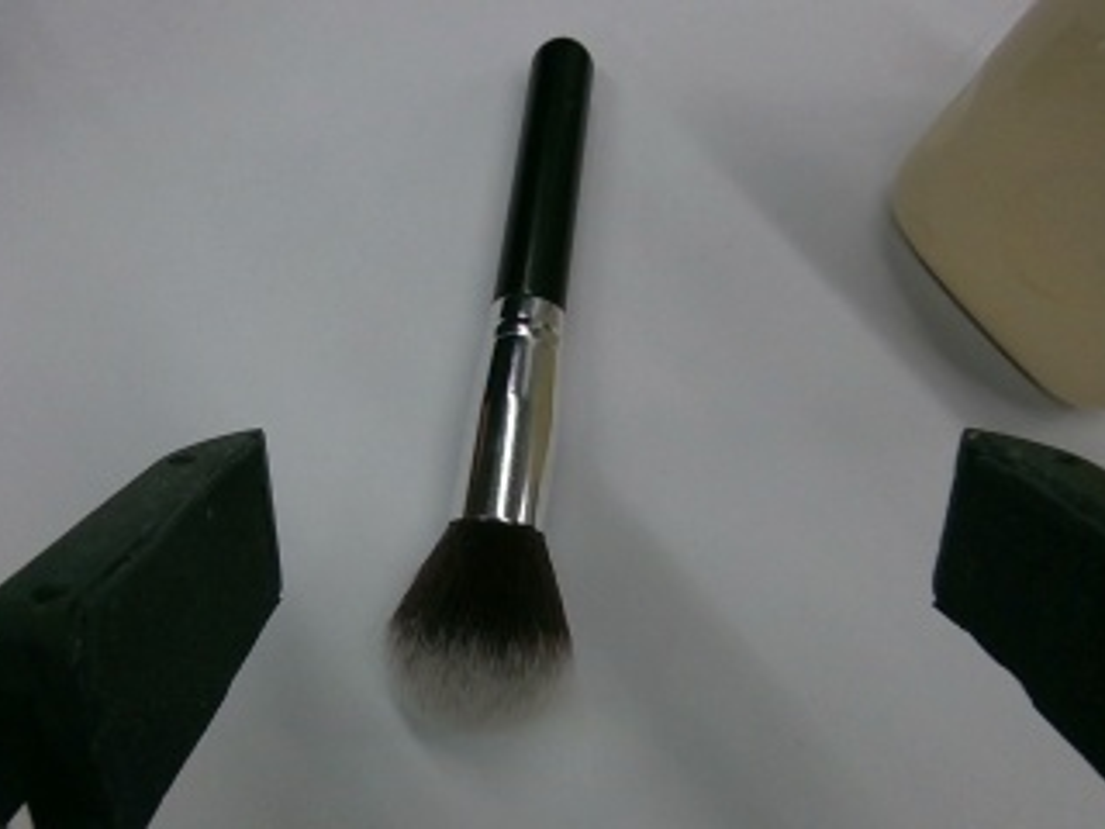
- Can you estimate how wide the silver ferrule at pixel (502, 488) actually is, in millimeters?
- 14 mm
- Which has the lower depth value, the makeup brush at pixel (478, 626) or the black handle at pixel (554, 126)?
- the makeup brush
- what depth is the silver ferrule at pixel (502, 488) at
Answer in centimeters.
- Depth: 14.8 cm.
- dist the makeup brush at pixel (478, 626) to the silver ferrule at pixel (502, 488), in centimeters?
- My estimate is 2.7 cm.
